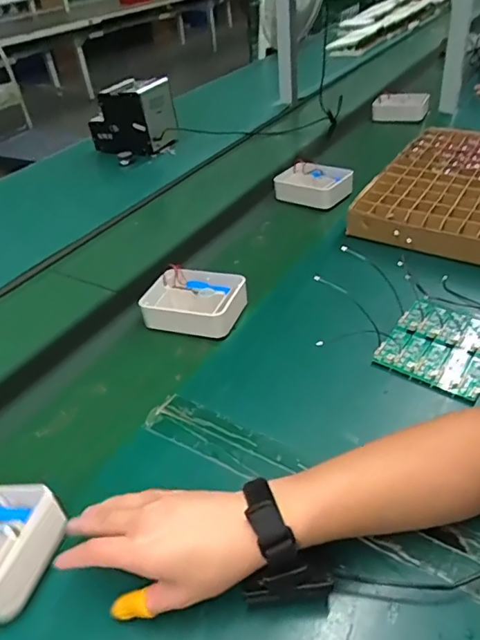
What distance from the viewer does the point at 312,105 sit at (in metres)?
1.355

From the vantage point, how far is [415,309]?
656mm

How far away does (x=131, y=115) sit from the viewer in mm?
1160

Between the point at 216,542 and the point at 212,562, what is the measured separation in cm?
1.4

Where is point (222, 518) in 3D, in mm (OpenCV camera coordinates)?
(-13, 145, 374)

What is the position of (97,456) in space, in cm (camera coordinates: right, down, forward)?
(-16.4, 15.7, 58.8)

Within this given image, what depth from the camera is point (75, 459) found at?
58.1 centimetres

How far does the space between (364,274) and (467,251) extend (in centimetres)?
20.4

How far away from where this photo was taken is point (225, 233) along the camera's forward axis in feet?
2.972

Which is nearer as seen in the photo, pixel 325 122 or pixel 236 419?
pixel 236 419

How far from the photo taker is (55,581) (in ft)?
1.377

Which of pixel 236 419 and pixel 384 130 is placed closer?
pixel 236 419

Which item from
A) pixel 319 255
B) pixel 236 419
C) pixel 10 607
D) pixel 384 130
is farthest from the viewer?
pixel 384 130

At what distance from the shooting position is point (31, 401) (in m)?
0.617

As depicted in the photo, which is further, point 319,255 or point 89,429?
point 319,255

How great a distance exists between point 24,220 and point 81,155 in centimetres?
31.5

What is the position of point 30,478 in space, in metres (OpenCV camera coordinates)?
(-0.231, 0.175, 0.563)

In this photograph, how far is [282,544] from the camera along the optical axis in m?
0.367

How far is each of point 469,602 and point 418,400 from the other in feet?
0.689

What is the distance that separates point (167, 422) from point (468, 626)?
328 millimetres

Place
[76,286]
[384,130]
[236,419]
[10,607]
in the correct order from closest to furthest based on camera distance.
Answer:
[10,607] < [236,419] < [76,286] < [384,130]

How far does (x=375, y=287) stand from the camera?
0.634 m

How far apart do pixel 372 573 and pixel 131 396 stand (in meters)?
0.332
